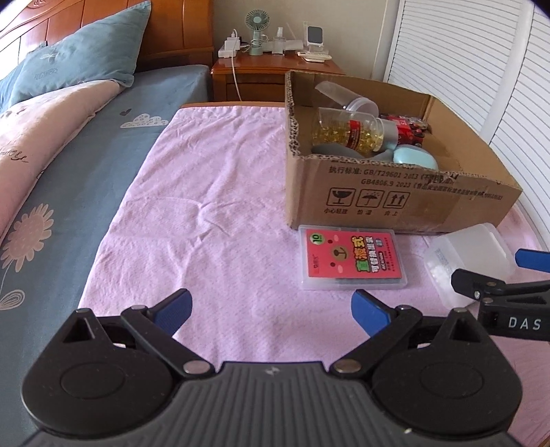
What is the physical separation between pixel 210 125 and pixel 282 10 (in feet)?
3.233

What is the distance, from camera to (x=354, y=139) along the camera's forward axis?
0.792 feet

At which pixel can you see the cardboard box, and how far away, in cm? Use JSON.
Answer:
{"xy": [395, 203], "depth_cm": 18.9}

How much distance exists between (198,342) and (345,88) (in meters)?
0.340

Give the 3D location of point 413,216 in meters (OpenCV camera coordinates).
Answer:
(0.124, -0.013, 0.200)

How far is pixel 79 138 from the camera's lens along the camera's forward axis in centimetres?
47.8

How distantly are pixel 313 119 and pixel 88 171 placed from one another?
423 millimetres

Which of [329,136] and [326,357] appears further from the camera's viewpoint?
[329,136]

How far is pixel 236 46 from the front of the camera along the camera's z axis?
2.632 ft

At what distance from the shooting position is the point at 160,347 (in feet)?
0.218

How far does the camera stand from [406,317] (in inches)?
3.27

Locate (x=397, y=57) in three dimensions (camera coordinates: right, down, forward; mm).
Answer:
(594, -814, 892)

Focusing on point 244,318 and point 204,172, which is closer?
point 244,318

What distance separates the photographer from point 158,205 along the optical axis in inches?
9.21

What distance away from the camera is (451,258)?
0.154 m

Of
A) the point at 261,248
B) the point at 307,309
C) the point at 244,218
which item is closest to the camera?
the point at 307,309

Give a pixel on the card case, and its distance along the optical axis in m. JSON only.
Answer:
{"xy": [352, 258], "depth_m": 0.192}

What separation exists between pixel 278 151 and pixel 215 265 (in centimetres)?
16.6

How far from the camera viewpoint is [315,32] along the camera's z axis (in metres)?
0.762
